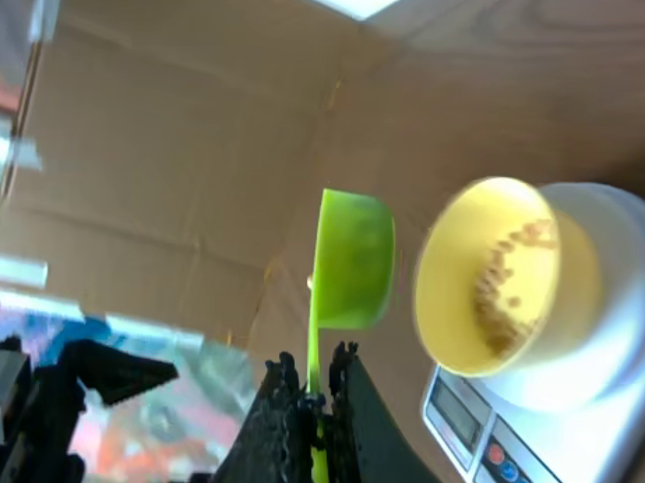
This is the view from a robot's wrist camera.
how wide would u say the yellow bowl is
In meters, please.
=> ~0.116 meters.
I'd like the distance from the camera to the scoop at (355,231). In meters, please.
=> ~0.119 meters.
Check which of the white scale and the yellow bowl is farther from the camera.
=> The white scale.
